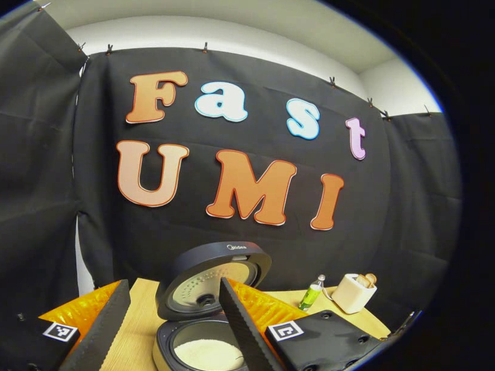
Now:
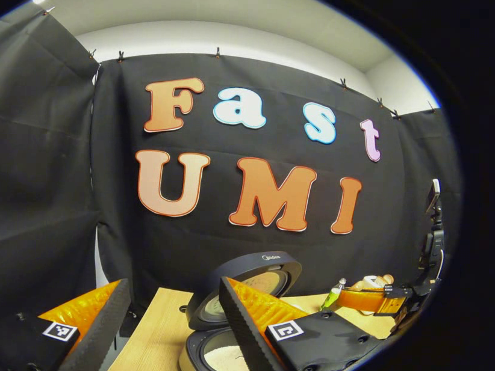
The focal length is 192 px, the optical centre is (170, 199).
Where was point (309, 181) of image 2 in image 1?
[288, 176]
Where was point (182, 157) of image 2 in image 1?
[161, 148]
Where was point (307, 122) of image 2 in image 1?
[290, 117]
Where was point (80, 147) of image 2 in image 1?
[63, 138]
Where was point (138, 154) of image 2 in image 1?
[119, 145]
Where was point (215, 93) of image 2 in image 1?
[199, 86]
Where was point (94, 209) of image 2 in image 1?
[74, 198]
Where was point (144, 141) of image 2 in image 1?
[126, 132]
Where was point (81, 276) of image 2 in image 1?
[61, 265]
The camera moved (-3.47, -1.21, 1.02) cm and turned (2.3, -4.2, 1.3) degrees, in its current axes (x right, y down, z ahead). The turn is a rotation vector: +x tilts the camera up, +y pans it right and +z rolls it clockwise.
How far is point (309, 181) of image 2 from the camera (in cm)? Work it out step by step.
Same point in image 1: (288, 176)
Lens distortion: too large to triangulate
Depth by eye ~ 66.9 cm
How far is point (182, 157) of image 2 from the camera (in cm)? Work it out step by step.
Same point in image 1: (161, 148)
Lens distortion: too large to triangulate
Depth by eye ~ 80.9 cm
